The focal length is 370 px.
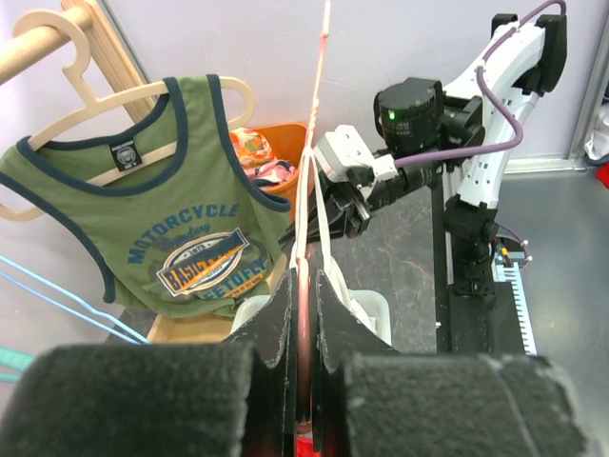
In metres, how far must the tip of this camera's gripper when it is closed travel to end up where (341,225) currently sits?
0.273

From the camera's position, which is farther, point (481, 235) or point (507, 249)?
point (507, 249)

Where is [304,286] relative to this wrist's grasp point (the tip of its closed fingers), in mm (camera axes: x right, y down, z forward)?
(0, -1, -30)

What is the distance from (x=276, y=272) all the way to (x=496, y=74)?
543mm

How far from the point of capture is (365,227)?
0.431 m

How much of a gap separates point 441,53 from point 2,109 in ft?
2.799

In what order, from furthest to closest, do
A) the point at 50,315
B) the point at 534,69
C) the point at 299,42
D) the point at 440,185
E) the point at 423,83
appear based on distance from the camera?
the point at 440,185 > the point at 299,42 > the point at 50,315 > the point at 534,69 > the point at 423,83

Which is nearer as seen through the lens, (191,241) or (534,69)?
(534,69)

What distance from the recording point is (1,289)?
65.1 cm

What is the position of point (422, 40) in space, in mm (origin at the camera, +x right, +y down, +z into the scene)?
(234, -395, 773)

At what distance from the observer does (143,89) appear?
1.690 feet

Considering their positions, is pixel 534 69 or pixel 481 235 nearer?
pixel 534 69

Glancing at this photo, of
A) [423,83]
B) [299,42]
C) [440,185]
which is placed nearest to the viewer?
[423,83]

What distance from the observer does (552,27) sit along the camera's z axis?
0.499m

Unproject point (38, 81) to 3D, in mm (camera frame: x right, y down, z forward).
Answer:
(-535, -292, 726)

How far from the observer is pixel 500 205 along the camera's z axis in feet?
2.715

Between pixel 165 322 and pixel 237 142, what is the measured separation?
1.638 ft

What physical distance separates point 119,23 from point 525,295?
104.9 cm

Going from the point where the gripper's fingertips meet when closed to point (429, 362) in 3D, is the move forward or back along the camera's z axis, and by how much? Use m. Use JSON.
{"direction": "back", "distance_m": 0.116}

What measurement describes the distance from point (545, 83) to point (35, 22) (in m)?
0.690

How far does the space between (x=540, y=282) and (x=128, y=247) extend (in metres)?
0.742

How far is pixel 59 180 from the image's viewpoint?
21.38 inches

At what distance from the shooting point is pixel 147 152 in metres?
0.576

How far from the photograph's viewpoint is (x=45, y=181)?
1.765ft

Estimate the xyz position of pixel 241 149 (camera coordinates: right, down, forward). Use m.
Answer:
(-0.187, -0.216, 1.010)

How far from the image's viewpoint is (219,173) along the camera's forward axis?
62.7cm

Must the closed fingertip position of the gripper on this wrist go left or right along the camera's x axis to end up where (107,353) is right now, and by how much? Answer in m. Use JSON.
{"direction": "left", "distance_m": 0.017}
